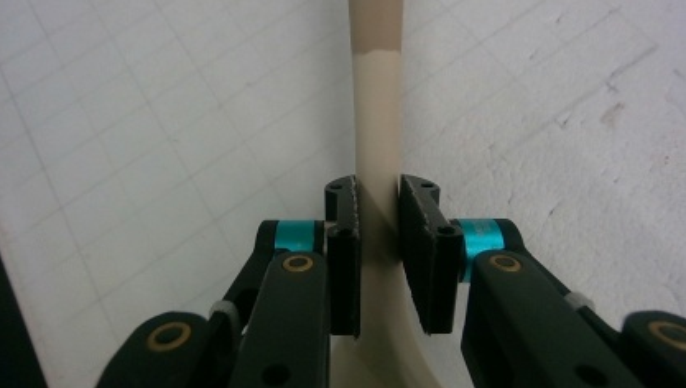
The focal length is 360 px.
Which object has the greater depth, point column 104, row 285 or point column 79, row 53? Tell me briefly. Point column 79, row 53 is more distant.
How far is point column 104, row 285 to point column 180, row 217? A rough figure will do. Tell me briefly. Around 35 mm.
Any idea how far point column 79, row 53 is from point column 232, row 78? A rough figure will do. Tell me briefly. I'd say 71 mm.
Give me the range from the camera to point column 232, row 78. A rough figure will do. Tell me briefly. Its depth is about 141 mm.
